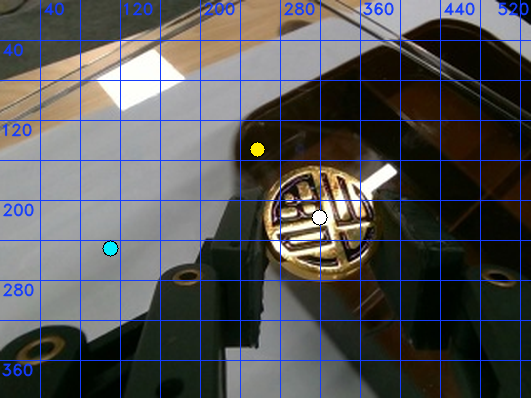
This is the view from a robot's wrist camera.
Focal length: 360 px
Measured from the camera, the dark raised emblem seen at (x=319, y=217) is 96 mm away.
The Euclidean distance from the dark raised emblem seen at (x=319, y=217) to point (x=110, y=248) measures 186 mm.
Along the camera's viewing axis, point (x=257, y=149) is 242 mm out.
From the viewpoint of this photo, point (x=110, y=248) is 239 mm away.
